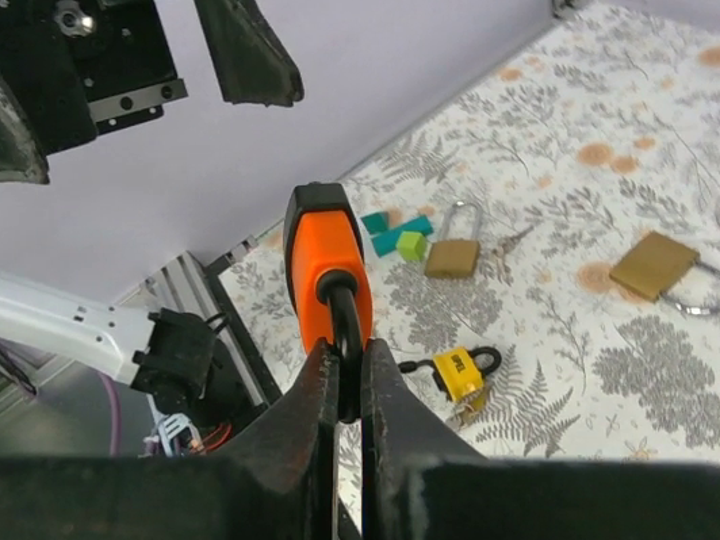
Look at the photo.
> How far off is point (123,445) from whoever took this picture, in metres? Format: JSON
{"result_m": 0.702}
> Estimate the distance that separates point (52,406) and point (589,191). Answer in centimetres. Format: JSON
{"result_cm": 75.3}
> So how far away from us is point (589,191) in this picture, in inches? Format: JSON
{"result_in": 26.2}
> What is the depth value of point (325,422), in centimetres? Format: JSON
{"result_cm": 9.1}
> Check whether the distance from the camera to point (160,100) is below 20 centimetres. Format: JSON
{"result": false}
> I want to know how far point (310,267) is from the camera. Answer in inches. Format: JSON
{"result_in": 6.0}
